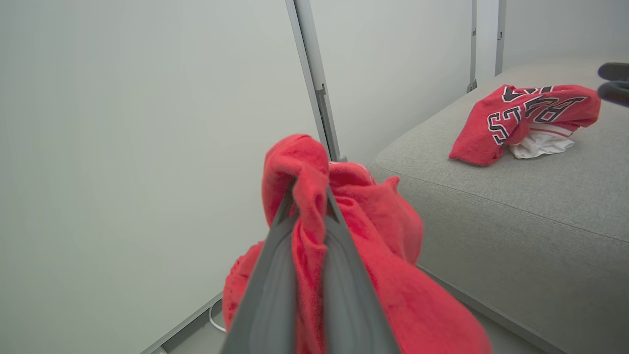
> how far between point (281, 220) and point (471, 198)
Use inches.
around 16.7 inches
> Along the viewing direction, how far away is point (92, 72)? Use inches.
around 16.5 inches
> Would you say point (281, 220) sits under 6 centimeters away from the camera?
no
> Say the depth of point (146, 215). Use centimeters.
around 52.8 centimeters
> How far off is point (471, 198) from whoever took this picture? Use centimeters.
around 40.2 centimeters
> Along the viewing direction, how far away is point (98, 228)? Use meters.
around 0.475 meters
